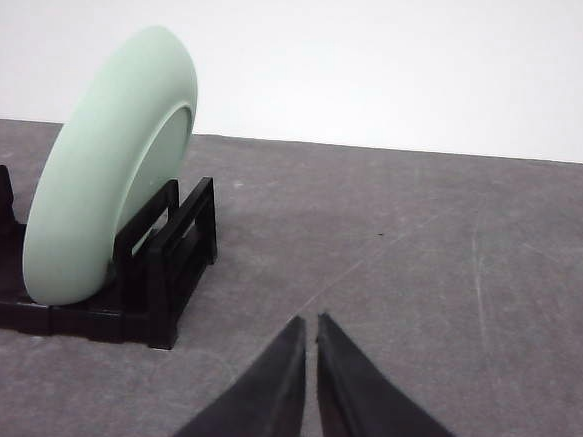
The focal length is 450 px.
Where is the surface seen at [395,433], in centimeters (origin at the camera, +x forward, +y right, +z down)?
(7.0, 1.6, 3.4)

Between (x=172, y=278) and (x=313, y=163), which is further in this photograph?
(x=313, y=163)

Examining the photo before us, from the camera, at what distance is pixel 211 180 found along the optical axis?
0.371 m

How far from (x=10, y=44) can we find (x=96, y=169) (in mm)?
595

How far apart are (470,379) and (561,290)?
0.503 ft

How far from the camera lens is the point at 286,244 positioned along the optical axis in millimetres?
431

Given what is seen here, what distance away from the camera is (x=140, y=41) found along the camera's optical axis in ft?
0.837

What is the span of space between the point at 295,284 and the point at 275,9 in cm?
42.7

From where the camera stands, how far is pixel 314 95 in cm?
67.6

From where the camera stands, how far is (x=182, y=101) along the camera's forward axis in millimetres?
303

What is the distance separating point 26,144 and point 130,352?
18.24 inches

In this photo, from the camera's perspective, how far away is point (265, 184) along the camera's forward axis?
555 millimetres

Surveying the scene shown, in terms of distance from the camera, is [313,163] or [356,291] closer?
[356,291]

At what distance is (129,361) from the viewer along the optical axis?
0.294 m

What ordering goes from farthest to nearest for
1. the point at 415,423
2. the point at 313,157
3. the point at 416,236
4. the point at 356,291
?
1. the point at 313,157
2. the point at 416,236
3. the point at 356,291
4. the point at 415,423

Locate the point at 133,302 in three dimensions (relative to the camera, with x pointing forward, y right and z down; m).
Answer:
(0.310, -0.106, 0.057)

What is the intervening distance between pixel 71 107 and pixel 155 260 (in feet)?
1.798

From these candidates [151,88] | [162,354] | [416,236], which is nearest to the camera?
[151,88]

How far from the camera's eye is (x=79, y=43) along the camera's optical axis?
0.676 m

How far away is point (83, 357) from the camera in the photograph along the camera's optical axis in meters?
0.297

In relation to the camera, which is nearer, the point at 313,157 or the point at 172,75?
the point at 172,75

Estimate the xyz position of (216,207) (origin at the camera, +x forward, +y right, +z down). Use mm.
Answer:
(495, -81, -12)

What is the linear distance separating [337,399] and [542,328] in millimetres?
313
